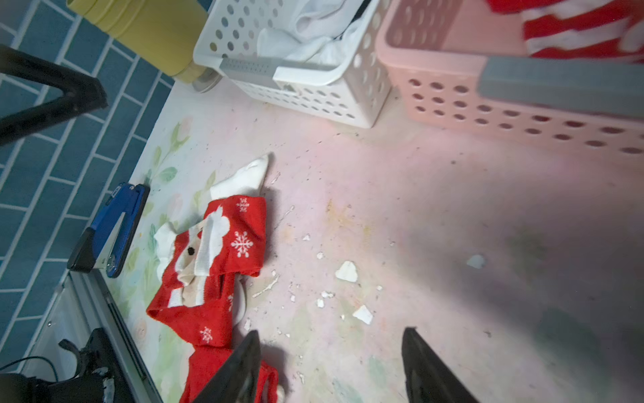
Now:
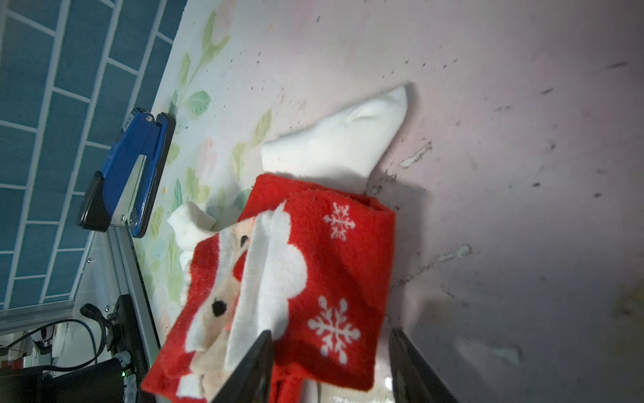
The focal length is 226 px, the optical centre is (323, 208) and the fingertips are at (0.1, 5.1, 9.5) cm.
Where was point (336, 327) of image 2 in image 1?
[243, 242]
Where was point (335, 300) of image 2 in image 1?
[241, 232]
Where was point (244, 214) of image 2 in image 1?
[202, 219]
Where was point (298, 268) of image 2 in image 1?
[225, 224]
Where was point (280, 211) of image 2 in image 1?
[219, 207]
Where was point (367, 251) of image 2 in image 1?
[254, 213]
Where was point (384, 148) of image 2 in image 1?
[262, 177]
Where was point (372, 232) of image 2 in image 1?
[256, 206]
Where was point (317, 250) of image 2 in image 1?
[233, 215]
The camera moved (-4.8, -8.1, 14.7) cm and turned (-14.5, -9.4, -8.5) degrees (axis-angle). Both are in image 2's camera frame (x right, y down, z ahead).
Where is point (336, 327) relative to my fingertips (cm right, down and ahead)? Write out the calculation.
In image 1: (243, 242)
Lens distortion: small
Without the rotation = (243, 242) rotated by (14.5, 9.4, 8.5) degrees = (283, 175)
Shift in y = 175 - 327 = -152 px
Pixels from centre = 175 - 208 = -33 px
Depth = (focal length · move down - pixels from centre · move ahead) / shift = (226 · (-8.1) - (-33) · 14.7) / (-152) = (-1830.6 - (-485.1)) / (-152) = -1345.5 / (-152) = 8.9 cm
Right of the camera ≈ 0.5 cm
Down from the camera ≈ 4.3 cm
Offset = (right, down, depth) - fingertips = (0.5, 4.3, 8.9) - (0.1, 5.1, 9.5) = (0.4, -0.8, -0.6) cm
Would the fingertips close on that exact spot? yes
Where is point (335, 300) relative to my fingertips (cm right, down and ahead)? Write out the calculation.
In image 1: (241, 232)
Lens distortion: small
Without the rotation = (241, 232) rotated by (14.5, 9.4, 8.5) degrees = (282, 165)
Shift in y = 165 - 300 = -135 px
Pixels from centre = 165 - 208 = -43 px
Depth = (focal length · move down - pixels from centre · move ahead) / shift = (226 · (-8.1) - (-43) · 14.7) / (-135) = (-1830.6 - (-632.1)) / (-135) = -1198.5 / (-135) = 8.9 cm
Right of the camera ≈ 0.5 cm
Down from the camera ≈ 3.4 cm
Offset = (right, down, depth) - fingertips = (0.5, 3.4, 8.9) - (0.1, 5.1, 9.5) = (0.4, -1.7, -0.6) cm
Would the fingertips close on that exact spot? no
